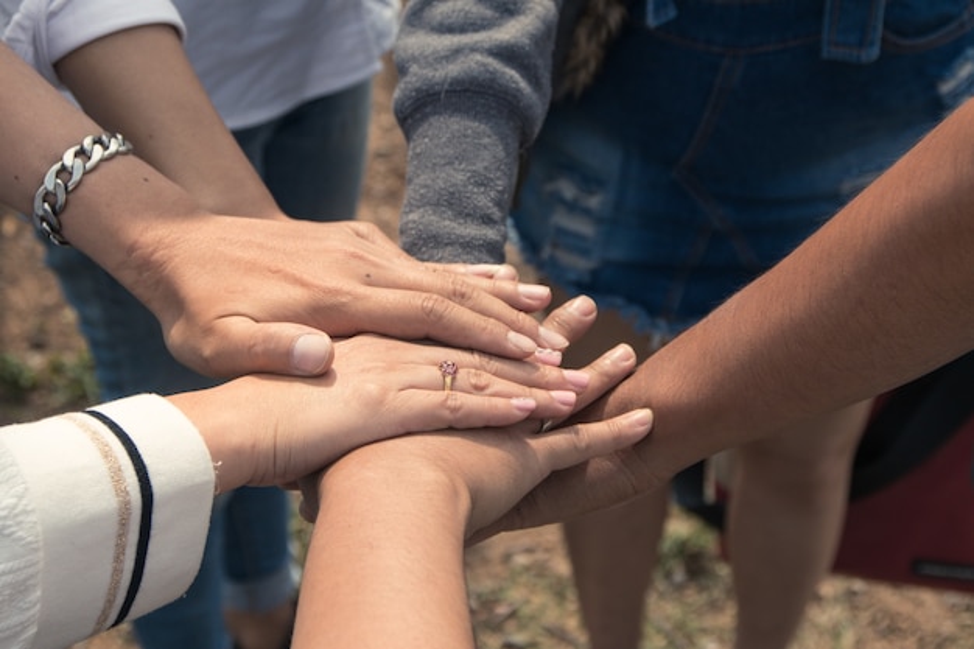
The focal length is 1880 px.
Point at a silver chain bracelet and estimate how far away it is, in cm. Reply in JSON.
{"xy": [77, 171], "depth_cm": 88.5}
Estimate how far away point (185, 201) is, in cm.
91.8
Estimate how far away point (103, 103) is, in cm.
94.3
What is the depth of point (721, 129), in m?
1.01
